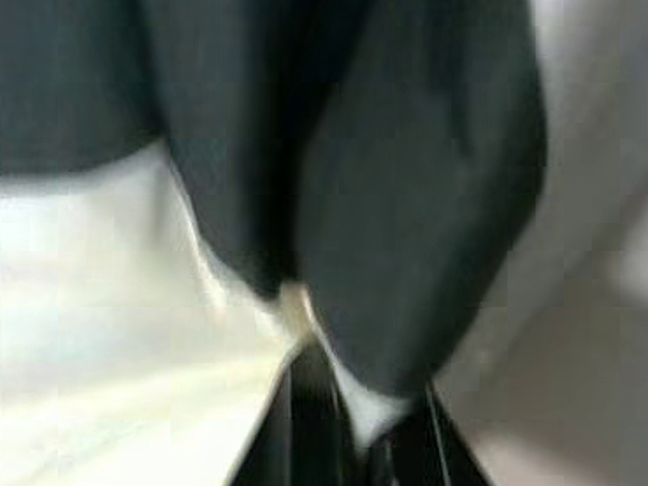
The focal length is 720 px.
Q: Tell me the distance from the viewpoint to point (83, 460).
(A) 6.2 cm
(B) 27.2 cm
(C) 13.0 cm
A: (C)
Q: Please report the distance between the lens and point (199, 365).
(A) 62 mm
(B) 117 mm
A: (B)
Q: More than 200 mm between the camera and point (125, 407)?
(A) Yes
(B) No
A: (B)
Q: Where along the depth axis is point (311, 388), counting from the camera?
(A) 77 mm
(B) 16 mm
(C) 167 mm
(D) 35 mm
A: (A)
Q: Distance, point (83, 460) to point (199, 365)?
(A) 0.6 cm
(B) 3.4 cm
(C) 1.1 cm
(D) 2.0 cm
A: (B)
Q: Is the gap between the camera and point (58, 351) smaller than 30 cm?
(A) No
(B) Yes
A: (B)
